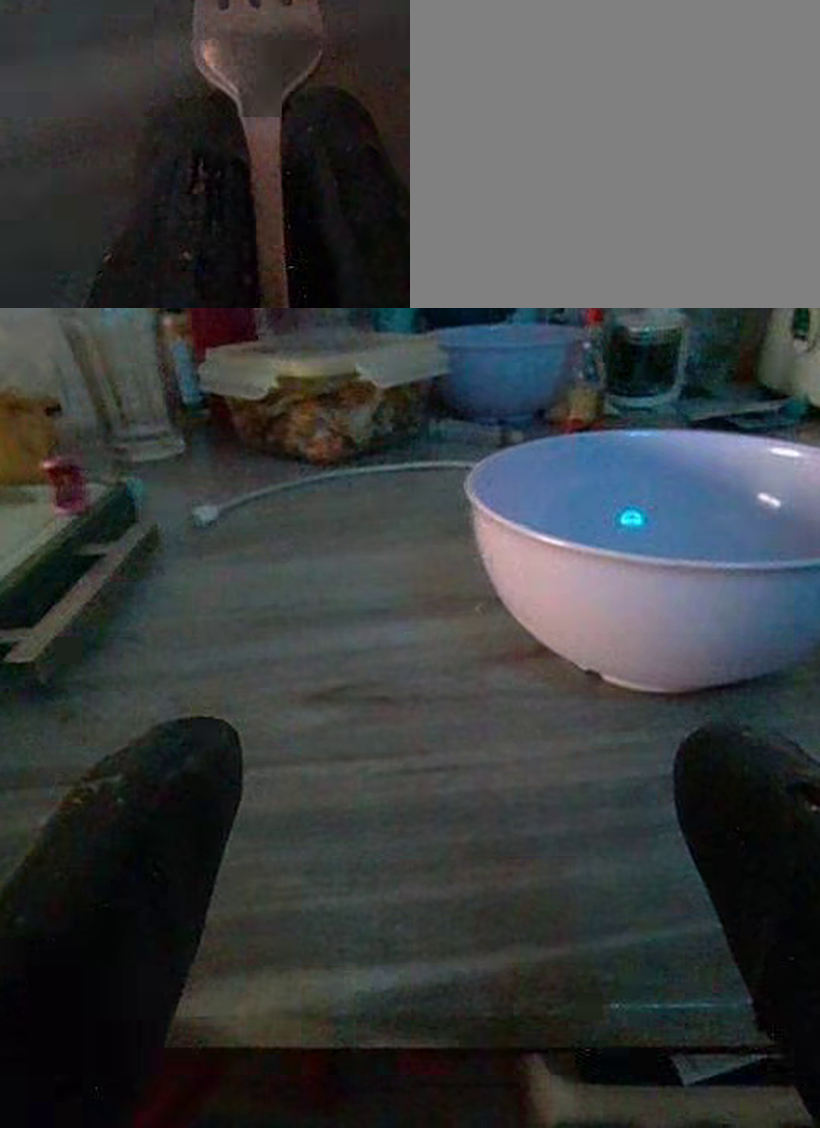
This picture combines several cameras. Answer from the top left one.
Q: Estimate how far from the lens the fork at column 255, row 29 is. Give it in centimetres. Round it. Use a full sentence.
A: The distance between the lens and the fork at column 255, row 29 is 12 centimetres.
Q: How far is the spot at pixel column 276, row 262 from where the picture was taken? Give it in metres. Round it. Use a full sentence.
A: The z-distance from the camera to the spot at pixel column 276, row 262 is 0.08 metres.
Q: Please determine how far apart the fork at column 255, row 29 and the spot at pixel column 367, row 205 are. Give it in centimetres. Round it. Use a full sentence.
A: The fork at column 255, row 29 and the spot at pixel column 367, row 205 sit about 6 centimetres from each other.
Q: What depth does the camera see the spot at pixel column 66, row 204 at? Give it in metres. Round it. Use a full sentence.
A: Looking through the camera, the spot at pixel column 66, row 204 is about 0.11 metres away.
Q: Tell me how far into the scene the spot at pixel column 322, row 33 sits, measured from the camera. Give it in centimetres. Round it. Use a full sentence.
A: The spot at pixel column 322, row 33 has a depth from the camera of 12 centimetres.
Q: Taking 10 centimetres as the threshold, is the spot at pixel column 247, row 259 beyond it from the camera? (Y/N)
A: N
